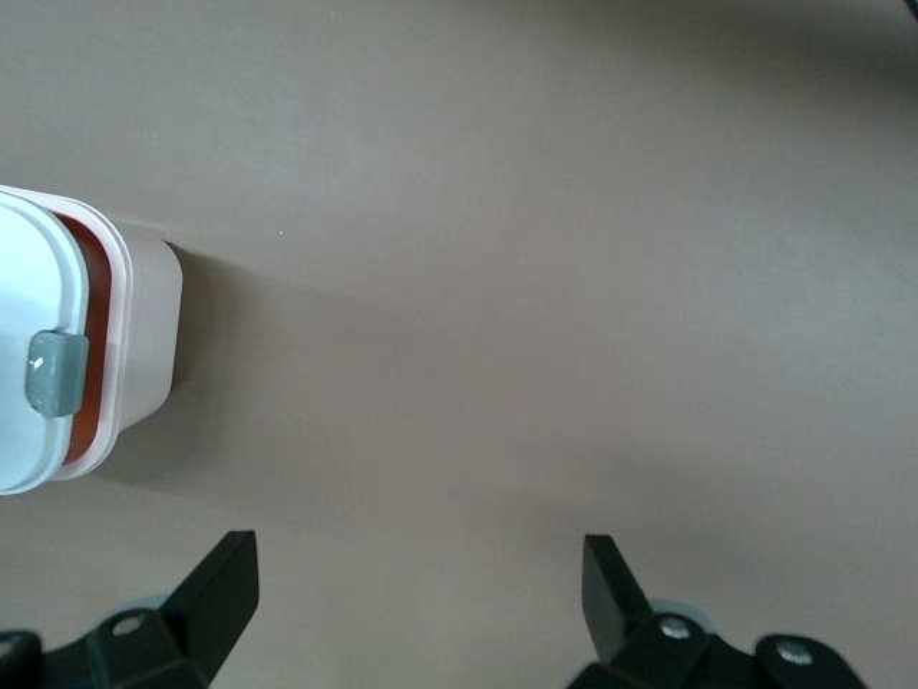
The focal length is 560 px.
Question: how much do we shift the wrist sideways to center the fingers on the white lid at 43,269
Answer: 29.9 cm to the left, roughly.

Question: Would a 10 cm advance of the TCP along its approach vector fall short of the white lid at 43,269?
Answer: yes

